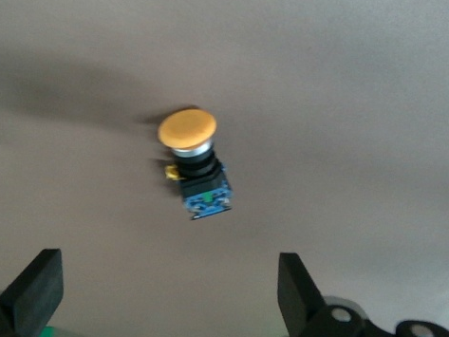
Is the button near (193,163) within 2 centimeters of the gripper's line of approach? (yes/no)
No
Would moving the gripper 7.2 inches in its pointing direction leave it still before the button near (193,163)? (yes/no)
No
